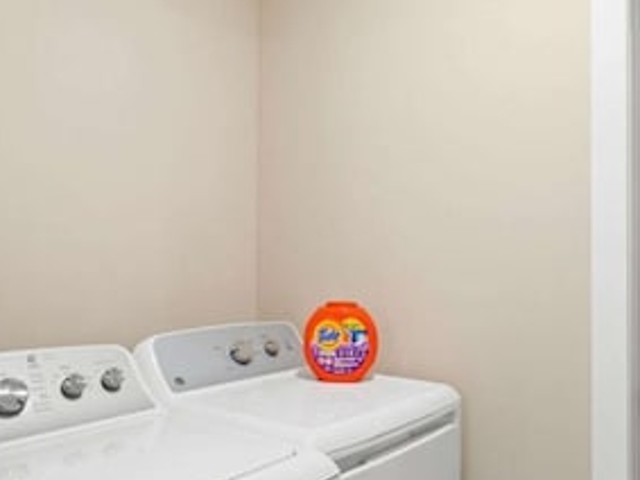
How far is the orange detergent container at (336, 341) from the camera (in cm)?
172.4
